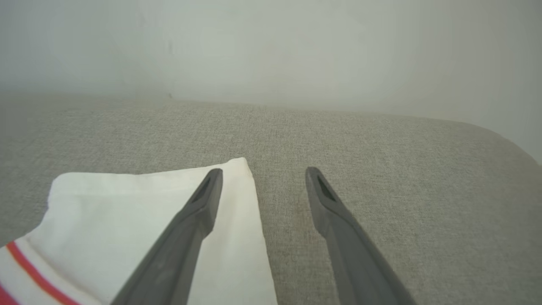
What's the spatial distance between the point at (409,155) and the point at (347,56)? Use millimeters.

199 millimeters.

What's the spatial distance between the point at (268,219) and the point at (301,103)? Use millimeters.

286 millimeters.

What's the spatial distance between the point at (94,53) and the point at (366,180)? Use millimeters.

449 millimeters.

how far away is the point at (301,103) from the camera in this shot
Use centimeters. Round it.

38 centimeters.

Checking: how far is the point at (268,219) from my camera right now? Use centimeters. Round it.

14 centimeters.

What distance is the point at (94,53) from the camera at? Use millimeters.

329 millimeters.

